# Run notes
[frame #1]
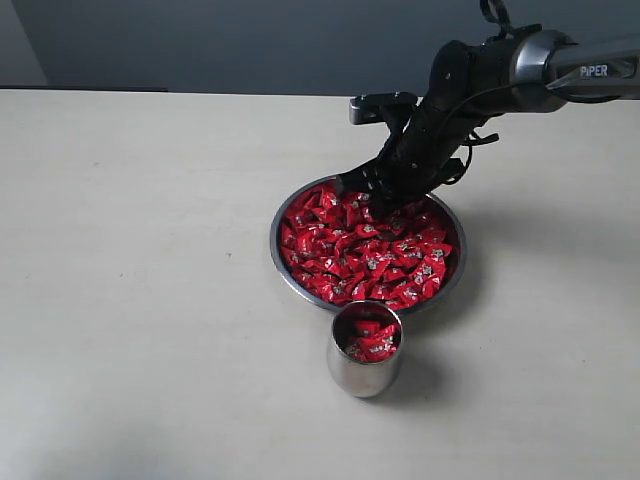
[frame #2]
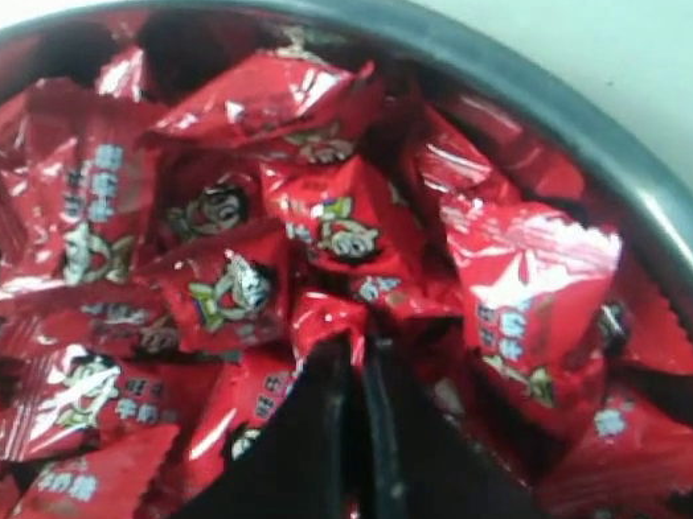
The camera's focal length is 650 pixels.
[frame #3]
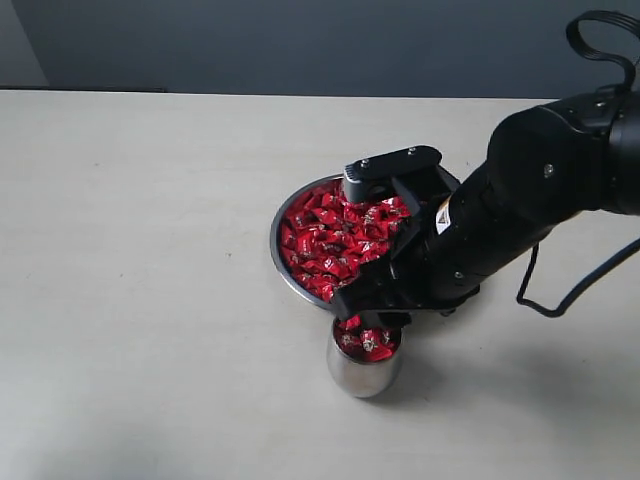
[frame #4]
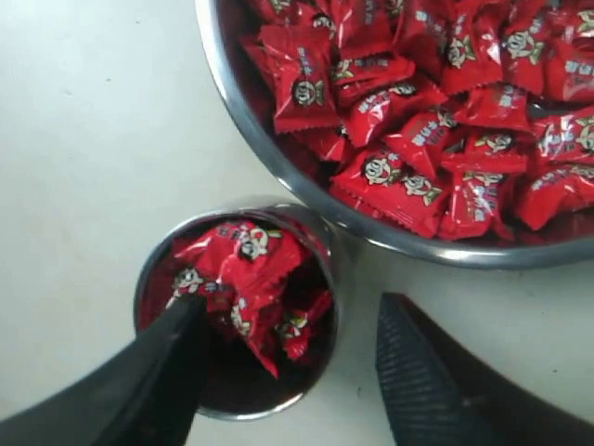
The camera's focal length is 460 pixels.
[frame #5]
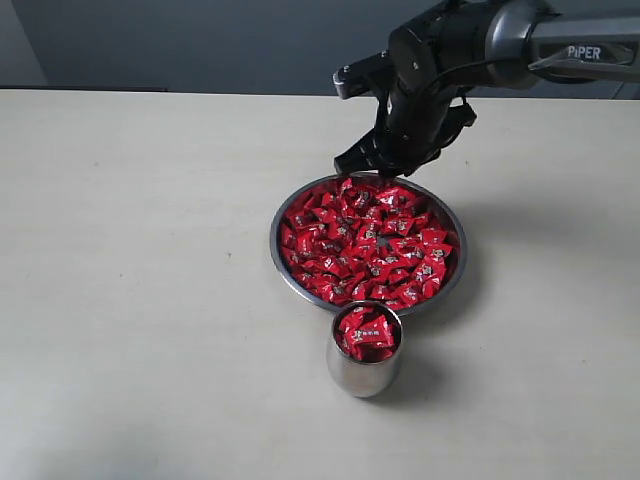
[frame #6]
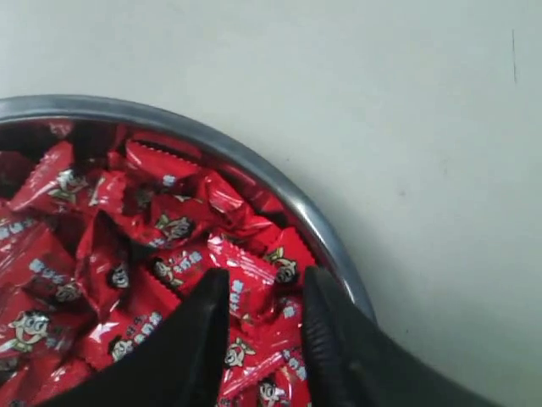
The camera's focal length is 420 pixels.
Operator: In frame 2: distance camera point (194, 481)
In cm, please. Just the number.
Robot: 14.1
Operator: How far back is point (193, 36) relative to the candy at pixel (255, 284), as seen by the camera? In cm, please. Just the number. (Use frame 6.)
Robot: 3.4
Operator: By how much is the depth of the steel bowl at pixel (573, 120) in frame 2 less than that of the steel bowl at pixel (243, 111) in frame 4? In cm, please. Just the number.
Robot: 8.1
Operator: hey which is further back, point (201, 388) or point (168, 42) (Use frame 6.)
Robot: point (168, 42)
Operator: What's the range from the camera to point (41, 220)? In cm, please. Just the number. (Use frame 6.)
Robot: 15.9
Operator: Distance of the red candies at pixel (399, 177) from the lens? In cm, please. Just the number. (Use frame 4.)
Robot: 19.2
